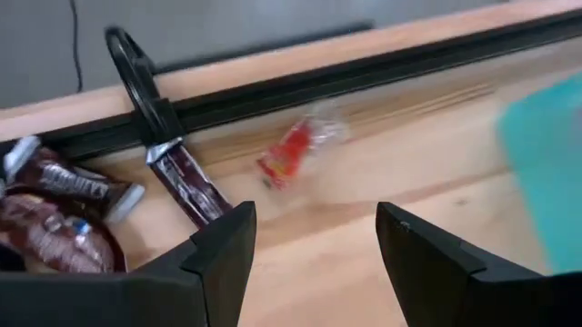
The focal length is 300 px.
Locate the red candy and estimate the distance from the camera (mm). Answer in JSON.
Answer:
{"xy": [289, 153], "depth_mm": 216}

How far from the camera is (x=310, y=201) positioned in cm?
21.8

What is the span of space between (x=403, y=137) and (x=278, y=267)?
0.137 meters

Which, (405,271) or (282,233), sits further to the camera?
(282,233)

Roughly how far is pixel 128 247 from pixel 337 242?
146mm

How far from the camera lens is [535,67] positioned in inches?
9.84

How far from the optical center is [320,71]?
0.211 metres

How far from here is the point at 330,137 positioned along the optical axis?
222mm

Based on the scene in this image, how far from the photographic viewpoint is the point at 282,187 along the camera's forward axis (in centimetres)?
21.5

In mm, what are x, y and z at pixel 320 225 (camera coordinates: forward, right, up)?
(218, 20, -44)

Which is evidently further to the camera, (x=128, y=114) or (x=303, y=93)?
(x=303, y=93)

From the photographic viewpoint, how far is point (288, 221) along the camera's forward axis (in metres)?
0.215

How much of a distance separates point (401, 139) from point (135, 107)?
18.6cm

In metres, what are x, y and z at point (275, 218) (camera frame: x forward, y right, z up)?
(0.214, -0.013, -0.038)

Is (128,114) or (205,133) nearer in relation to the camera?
(128,114)

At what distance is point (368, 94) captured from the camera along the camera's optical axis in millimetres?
228

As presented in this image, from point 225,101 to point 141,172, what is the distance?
7.5 centimetres

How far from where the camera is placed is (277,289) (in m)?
0.211
